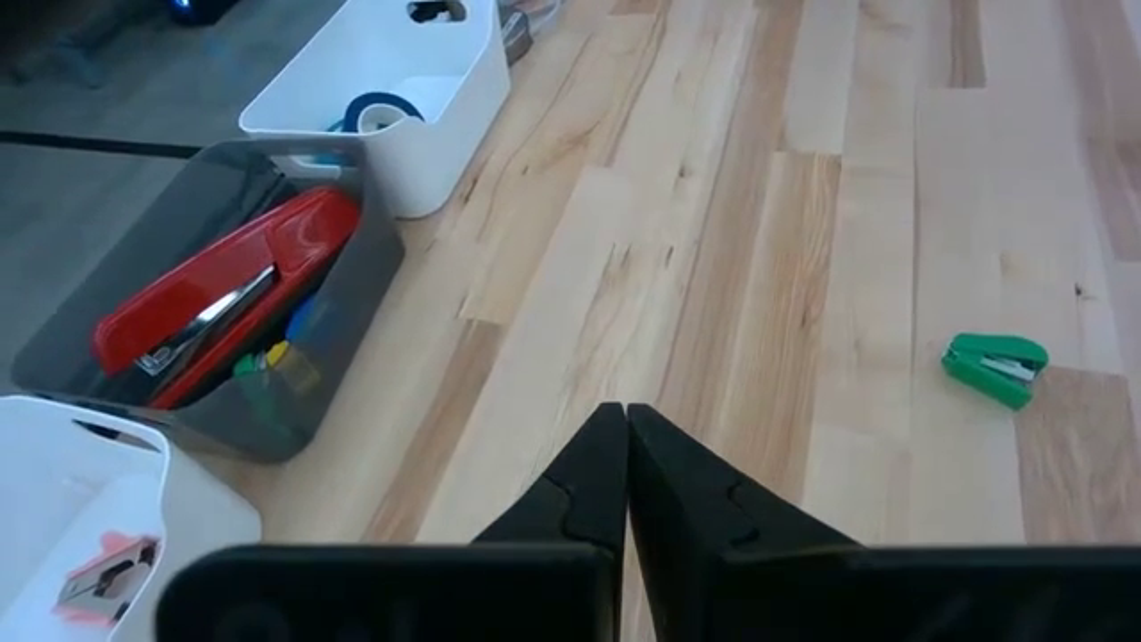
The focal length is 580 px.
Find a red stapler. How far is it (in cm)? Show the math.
Pixel: (175, 332)
Edges: (134, 366), (351, 200)
Span in the image = √((351 - 134)² + (366 - 200)²) = 273 px
Physical span ≈ 15.7 cm
Distance = focal length × physical span / span in the image = 580 × 15.7 / 273 = 33.4 cm
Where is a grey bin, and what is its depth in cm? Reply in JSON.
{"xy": [252, 419], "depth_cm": 28.6}
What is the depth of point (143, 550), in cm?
28.0
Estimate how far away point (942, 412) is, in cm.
27.5
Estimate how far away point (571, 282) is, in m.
0.366
